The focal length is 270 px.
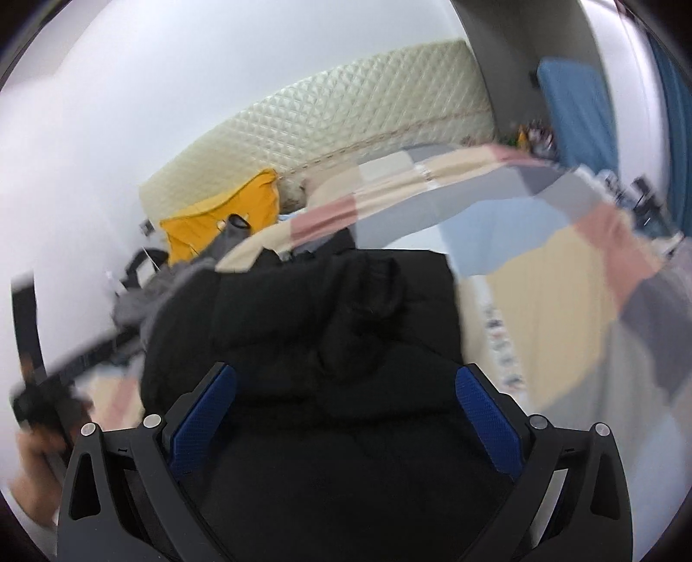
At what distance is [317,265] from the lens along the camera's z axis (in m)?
0.27

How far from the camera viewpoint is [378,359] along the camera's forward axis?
233 mm

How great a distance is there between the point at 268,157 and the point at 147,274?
0.92 meters

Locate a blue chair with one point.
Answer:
[571,100]

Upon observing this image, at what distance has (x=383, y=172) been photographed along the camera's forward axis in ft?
2.46

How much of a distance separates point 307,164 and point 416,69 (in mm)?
604

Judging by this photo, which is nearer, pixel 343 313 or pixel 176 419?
pixel 176 419

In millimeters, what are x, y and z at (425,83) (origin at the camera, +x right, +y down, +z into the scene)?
(321, -793, 766)

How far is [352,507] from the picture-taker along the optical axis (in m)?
0.16

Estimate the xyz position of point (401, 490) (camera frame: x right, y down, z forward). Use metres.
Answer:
(0.046, 0.160, 0.162)

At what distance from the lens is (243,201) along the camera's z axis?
0.93 metres

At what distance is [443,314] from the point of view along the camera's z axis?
10.07 inches

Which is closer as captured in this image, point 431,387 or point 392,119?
point 431,387

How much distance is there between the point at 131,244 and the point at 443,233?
1752mm

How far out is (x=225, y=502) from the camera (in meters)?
0.16

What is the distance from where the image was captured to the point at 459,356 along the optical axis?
0.753 feet

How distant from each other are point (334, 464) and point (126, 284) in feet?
5.10

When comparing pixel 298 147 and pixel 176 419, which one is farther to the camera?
pixel 298 147
